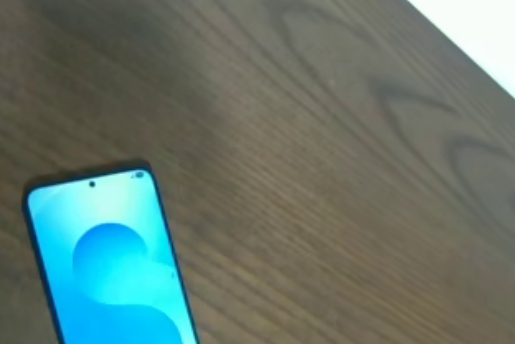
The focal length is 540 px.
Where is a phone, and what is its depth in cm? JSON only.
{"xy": [101, 238], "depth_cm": 29.2}
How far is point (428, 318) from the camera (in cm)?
43.1
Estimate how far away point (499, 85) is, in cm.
52.8
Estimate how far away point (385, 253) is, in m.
0.416
